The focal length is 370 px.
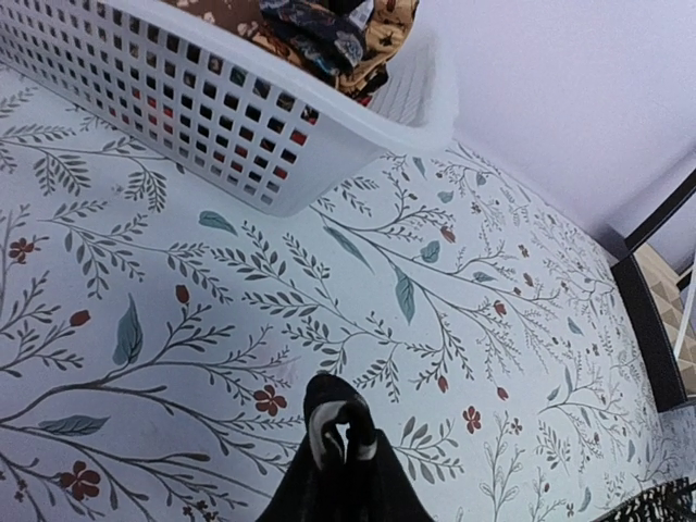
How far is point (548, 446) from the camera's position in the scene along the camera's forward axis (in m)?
0.224

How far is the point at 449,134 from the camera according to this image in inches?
5.79

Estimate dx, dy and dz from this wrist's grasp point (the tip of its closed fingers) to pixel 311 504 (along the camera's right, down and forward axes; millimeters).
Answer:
(-7, -3, -32)

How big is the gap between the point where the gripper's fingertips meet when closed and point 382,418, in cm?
9.2

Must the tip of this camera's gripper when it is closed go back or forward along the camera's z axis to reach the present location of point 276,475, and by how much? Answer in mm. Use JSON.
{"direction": "forward", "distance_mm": 45}

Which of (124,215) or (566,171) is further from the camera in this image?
(566,171)

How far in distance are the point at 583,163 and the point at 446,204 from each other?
0.303 meters

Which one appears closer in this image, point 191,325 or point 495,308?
point 191,325

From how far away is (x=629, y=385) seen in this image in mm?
342

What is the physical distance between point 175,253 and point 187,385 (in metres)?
0.066

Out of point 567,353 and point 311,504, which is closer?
point 311,504

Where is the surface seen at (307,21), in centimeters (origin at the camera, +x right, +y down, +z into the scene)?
(-2.1, -13.1, 17.9)

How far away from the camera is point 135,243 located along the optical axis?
0.163m

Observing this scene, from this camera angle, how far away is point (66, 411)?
0.357 ft

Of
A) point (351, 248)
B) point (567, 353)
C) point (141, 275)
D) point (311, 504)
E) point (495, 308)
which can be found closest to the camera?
point (311, 504)

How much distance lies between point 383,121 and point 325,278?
4.36 inches

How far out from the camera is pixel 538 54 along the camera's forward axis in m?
0.346

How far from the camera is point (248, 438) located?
14.2 centimetres

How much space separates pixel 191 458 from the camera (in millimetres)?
126

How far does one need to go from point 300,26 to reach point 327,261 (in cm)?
13.9

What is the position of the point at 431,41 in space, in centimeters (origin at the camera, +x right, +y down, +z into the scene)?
(7.2, -17.9, 27.0)

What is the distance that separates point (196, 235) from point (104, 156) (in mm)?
77

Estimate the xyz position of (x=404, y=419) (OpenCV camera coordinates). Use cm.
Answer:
(3.2, 8.8, 18.4)

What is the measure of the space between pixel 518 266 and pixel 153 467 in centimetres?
33.2

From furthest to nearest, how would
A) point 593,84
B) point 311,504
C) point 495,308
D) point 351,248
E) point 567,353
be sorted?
point 593,84, point 567,353, point 495,308, point 351,248, point 311,504

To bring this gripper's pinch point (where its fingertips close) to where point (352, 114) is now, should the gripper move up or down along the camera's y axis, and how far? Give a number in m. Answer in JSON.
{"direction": "up", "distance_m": 0.097}

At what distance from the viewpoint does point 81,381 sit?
0.119m
